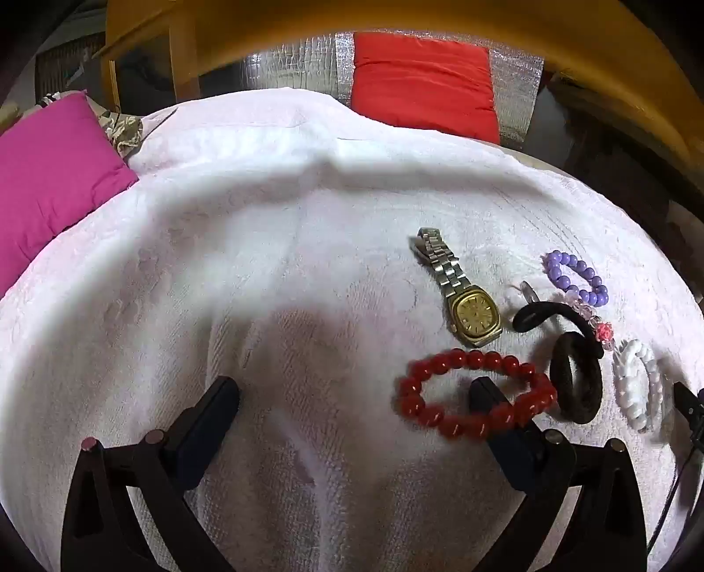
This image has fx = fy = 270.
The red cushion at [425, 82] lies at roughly 50.2 cm from the camera.
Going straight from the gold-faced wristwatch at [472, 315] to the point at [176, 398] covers 14.3 cm.
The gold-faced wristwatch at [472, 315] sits 12.2 cm from the camera.
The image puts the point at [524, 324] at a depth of 11.8 cm.
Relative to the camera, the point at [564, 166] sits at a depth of 71.6 cm.
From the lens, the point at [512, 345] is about 11.7 cm away.
